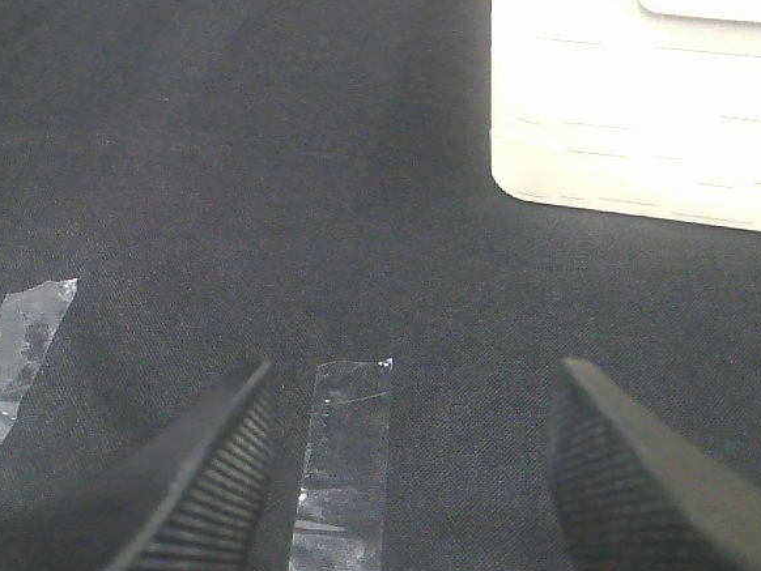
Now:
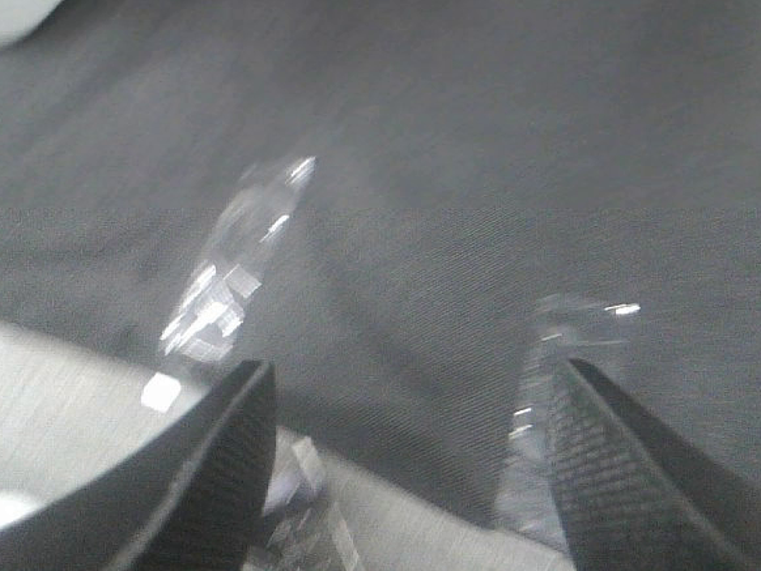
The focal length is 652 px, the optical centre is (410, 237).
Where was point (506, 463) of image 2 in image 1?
[295, 527]
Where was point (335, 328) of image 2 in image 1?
[109, 439]
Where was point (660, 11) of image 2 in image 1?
[386, 126]
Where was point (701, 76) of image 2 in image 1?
[424, 171]
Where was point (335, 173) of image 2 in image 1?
[101, 289]
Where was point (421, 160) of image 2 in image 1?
[190, 265]
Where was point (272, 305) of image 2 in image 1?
[36, 430]
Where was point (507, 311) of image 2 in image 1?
[285, 386]
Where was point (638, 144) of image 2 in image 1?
[382, 228]
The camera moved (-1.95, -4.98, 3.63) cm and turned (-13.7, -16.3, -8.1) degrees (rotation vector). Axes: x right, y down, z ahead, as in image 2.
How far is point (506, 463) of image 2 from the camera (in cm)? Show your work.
Match in image 1: (295, 527)
Lens distortion: small
Corrected for the turn = (295, 527) rotated by (13.7, 16.3, 8.1) degrees = (458, 347)
Shift in y = 347 - 463 = -116 px
Pixels from centre = 347 - 237 = 110 px
Depth = (focal length * move down - pixels from centre * move ahead) / shift = (652 * (-4.98) - 110 * 3.63) / (-116) = (-3246.96 - 399.3) / (-116) = -3646.26 / (-116) = 31.4 cm
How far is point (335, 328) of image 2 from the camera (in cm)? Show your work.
Match in image 1: (109, 439)
Lens distortion: small
Corrected for the turn = (109, 439) rotated by (13.7, 16.3, 8.1) degrees = (308, 240)
Shift in y = 240 - 328 = -88 px
Pixels from centre = 240 - 237 = 3 px
Depth = (focal length * move down - pixels from centre * move ahead) / shift = (652 * (-4.98) - 3 * 3.63) / (-88) = (-3246.96 - 10.89) / (-88) = -3257.85 / (-88) = 37.0 cm
